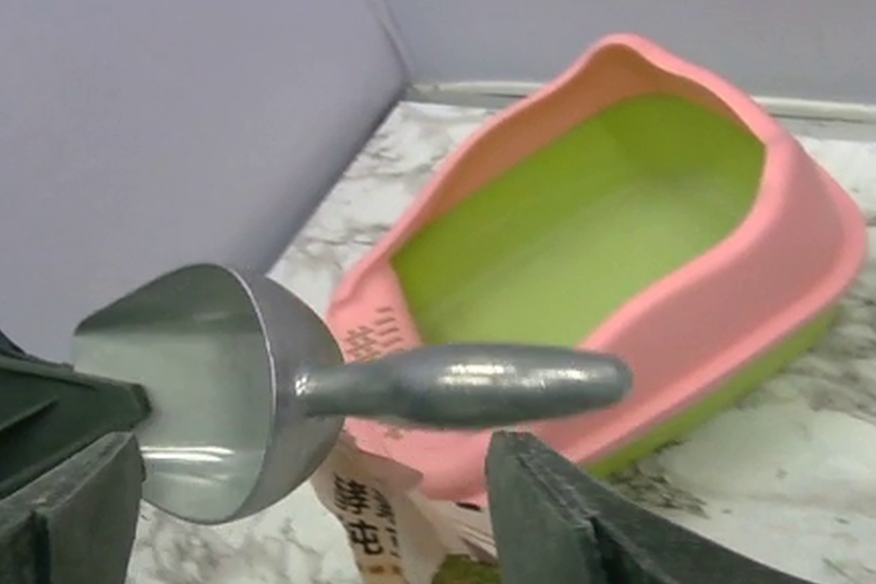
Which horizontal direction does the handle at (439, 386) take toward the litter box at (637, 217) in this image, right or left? Right.
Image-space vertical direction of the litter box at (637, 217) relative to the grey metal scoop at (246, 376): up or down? Up.
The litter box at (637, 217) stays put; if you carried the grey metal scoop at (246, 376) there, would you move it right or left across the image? Right.
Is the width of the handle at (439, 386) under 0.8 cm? No.
